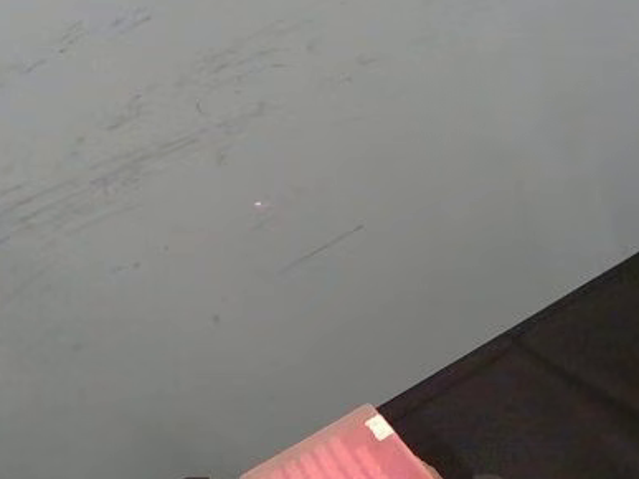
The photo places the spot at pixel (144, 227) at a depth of 69.8 cm.
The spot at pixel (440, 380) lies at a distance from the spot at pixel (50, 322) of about 44.3 cm.
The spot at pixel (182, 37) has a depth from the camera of 67.7 cm.
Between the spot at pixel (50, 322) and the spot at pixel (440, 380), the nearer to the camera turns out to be the spot at pixel (440, 380).
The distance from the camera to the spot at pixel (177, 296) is 72.4 cm.
